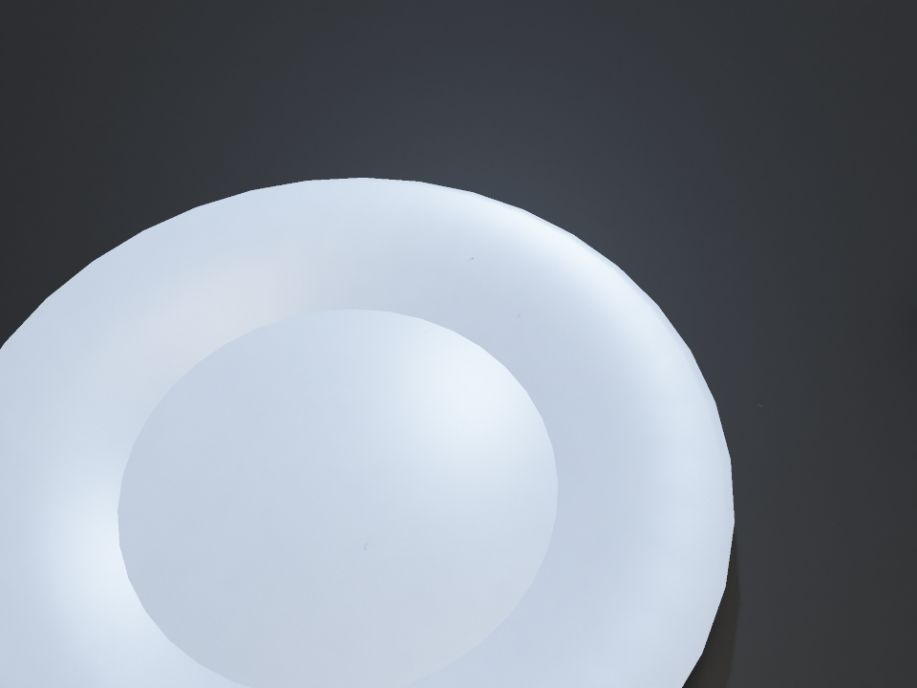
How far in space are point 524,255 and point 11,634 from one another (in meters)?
0.20

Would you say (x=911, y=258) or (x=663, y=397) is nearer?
(x=663, y=397)

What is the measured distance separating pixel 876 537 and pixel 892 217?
13.7 centimetres

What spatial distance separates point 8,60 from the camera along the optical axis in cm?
44.5

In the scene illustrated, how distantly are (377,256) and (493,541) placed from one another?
0.373 feet

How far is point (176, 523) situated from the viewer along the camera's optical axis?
0.31 metres

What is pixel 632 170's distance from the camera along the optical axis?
40.2 centimetres

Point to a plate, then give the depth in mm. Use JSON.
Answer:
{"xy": [356, 457], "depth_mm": 320}

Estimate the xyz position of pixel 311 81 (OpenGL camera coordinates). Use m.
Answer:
(-0.062, 0.111, -0.436)

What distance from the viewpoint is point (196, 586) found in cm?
29.5

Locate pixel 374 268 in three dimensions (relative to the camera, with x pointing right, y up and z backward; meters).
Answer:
(-0.029, 0.026, -0.360)

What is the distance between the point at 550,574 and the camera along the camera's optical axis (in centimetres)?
29.5

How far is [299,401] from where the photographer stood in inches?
13.11

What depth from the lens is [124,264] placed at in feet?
1.15

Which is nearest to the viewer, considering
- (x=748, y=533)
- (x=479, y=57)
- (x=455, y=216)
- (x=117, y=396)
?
(x=748, y=533)

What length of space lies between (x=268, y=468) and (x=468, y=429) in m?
0.06

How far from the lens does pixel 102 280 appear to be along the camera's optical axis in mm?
347

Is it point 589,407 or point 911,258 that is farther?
point 911,258
